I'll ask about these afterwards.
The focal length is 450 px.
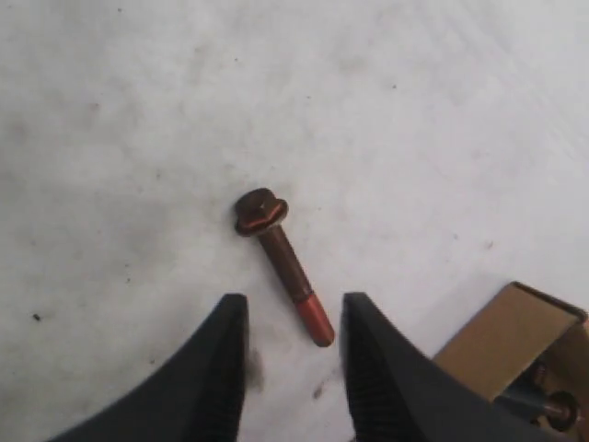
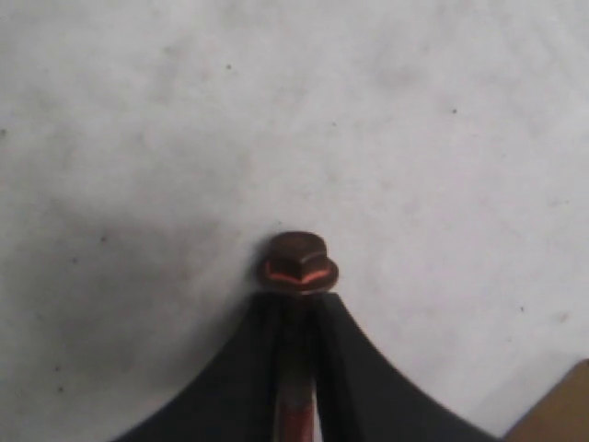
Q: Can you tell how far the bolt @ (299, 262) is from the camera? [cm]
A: 10.8
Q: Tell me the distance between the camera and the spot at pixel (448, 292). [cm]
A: 14.8
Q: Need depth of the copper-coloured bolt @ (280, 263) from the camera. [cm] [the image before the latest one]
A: 17.2
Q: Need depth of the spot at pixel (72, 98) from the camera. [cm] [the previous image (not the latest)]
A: 14.1
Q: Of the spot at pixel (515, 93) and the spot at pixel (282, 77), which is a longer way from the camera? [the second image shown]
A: spot at pixel (515, 93)
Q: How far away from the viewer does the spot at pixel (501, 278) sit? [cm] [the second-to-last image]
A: 23.5
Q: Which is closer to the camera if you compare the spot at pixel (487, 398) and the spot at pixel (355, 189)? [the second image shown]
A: spot at pixel (355, 189)
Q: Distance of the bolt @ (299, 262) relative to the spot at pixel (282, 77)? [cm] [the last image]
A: 4.5
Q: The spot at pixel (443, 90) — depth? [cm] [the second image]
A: 12.9
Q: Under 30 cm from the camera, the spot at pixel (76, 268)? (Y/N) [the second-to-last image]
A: Y.
